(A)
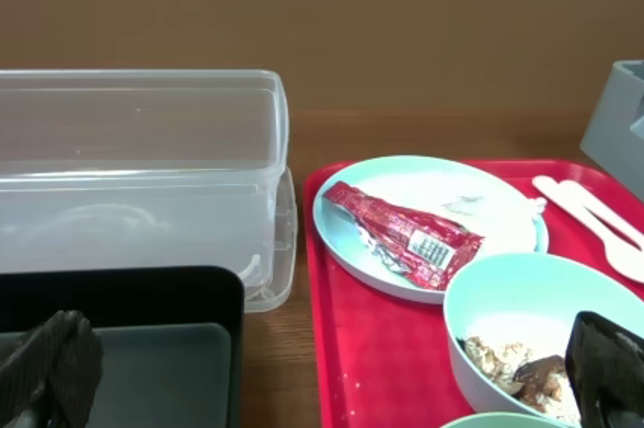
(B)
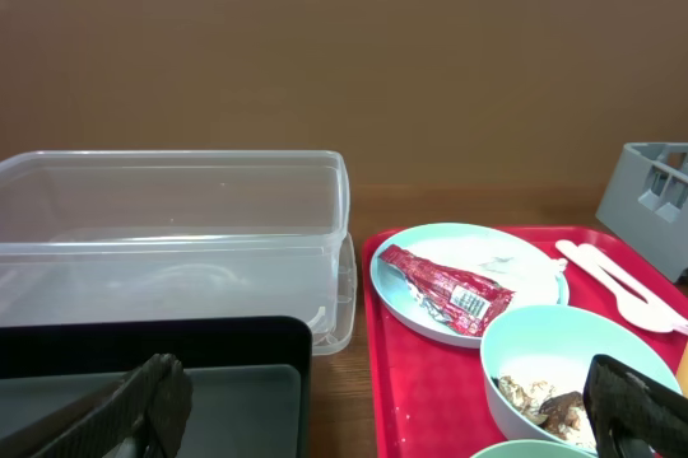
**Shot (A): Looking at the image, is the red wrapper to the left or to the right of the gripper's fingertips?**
right

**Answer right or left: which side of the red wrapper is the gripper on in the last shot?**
left

